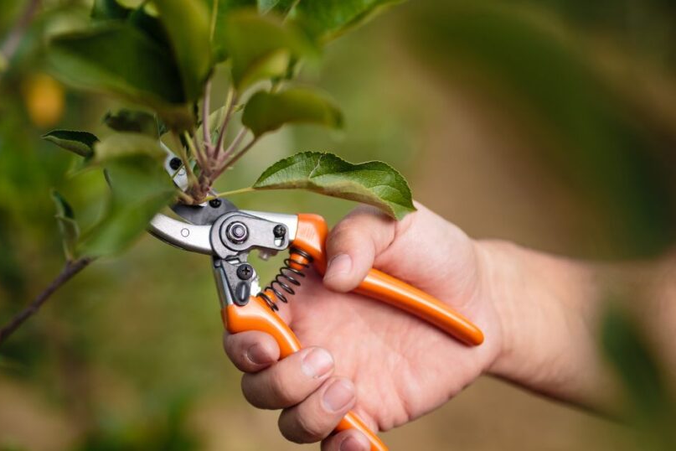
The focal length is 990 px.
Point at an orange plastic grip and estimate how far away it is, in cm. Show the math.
Location: (388, 286)
Opposite edges: (296, 231), (481, 343)
Span in the image = sqrt((481 - 296)^2 + (343 - 231)^2) = 216 px
Actual span ≈ 12.0 cm
Distance = focal length * actual span / span in the image = 990 * 12.0 / 216 = 55.0 cm
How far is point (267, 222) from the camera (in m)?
0.521
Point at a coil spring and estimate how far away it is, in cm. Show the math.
Location: (286, 277)
Opposite edges: (268, 306), (305, 251)
Span in the image = sqrt((305 - 268)^2 + (306 - 251)^2) = 66 px
Actual span ≈ 3.6 cm
Distance = focal length * actual span / span in the image = 990 * 3.6 / 66 = 54.0 cm
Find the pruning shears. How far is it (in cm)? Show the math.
Location: (303, 251)
Opposite edges: (156, 215), (477, 344)
Span in the image = sqrt((477 - 156)^2 + (344 - 215)^2) = 346 px
Actual span ≈ 18.3 cm
Distance = focal length * actual span / span in the image = 990 * 18.3 / 346 = 52.4 cm
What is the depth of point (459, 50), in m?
0.238
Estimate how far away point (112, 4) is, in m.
0.434
